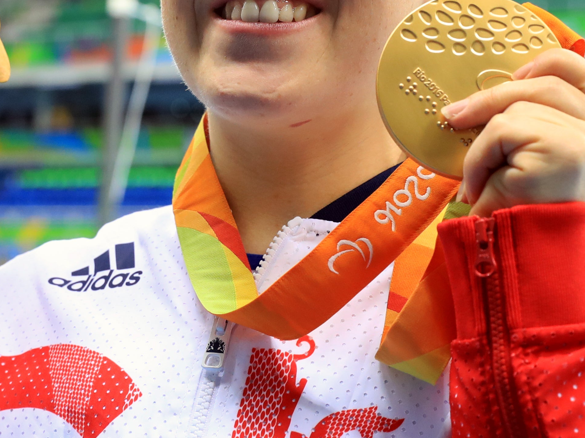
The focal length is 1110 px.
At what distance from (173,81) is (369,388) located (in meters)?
13.1

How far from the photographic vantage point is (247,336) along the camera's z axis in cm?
88

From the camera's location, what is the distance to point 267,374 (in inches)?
33.9

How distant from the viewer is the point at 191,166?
3.23 feet

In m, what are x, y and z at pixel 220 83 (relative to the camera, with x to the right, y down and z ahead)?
(-0.05, -0.10, 0.84)

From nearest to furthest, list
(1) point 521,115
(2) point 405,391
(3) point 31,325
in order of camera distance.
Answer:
(1) point 521,115 < (2) point 405,391 < (3) point 31,325

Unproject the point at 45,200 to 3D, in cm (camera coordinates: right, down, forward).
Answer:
(-295, -23, 1314)

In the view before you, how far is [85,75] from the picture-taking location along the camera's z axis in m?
14.4

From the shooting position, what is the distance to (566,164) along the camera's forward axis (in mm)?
660

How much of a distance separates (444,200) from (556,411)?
25cm

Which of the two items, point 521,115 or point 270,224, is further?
point 270,224

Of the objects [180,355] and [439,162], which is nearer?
[439,162]

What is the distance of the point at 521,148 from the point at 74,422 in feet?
1.42

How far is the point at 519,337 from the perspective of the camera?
0.66 meters

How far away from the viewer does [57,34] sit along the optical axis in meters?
15.1

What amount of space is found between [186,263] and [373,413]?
0.21 metres

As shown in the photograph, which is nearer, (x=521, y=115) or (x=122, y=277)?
(x=521, y=115)

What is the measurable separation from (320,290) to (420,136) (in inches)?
6.0

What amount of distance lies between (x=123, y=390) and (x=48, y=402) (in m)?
0.07

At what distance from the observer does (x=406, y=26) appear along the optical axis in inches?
30.2

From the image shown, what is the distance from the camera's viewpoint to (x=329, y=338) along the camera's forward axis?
2.86 feet

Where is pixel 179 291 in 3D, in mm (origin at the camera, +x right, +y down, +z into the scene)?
(-97, 62, 954)

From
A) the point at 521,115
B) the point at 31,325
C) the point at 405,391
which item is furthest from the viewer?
the point at 31,325
